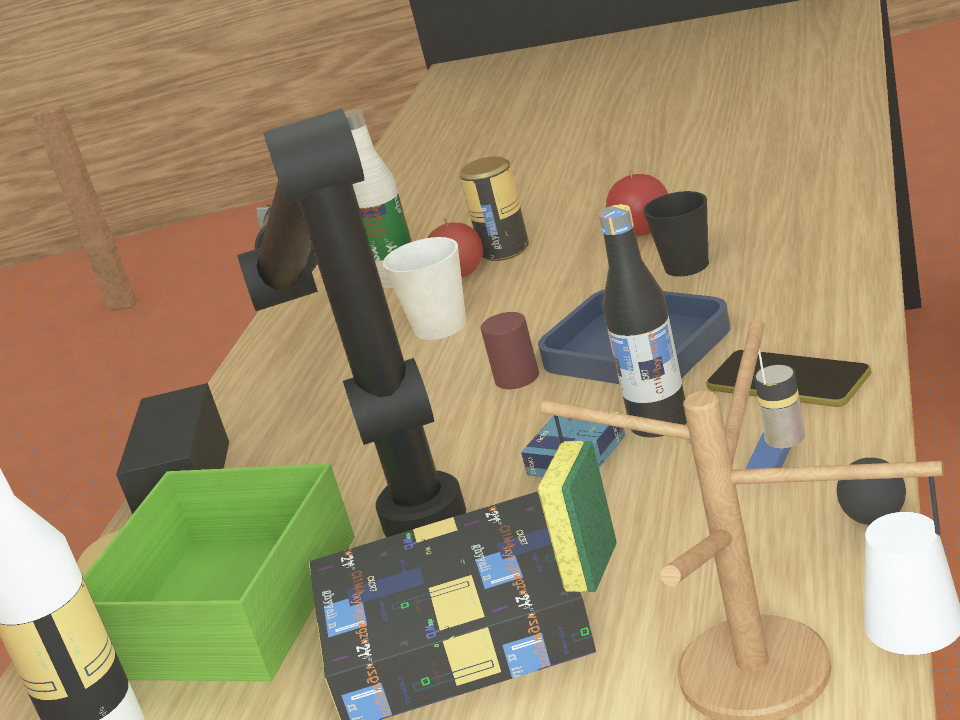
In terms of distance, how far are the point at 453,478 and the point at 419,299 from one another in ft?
1.23

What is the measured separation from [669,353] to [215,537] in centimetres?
48.5

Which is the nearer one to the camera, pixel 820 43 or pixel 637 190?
pixel 637 190

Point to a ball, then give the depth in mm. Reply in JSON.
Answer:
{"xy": [870, 495], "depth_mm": 1233}

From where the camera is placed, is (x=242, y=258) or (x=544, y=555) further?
(x=242, y=258)

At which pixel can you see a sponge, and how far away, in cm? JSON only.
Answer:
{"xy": [577, 516], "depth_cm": 104.7}

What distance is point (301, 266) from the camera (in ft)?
4.89

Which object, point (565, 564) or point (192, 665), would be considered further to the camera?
point (192, 665)

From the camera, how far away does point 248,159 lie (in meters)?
4.28

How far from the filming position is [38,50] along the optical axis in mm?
4094

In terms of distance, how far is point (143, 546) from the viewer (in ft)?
4.65

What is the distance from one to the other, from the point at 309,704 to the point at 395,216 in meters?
0.82

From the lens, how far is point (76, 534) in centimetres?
288.3

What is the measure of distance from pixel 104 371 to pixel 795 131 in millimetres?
1991

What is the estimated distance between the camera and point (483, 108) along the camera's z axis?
2.52 m

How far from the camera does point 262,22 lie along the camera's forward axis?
411.6 centimetres

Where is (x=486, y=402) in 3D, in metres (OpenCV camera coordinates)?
(0.007, 0.046, 1.616)

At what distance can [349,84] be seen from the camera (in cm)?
421.4

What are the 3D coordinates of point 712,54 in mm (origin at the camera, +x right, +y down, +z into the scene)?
(386, -507, 2482)
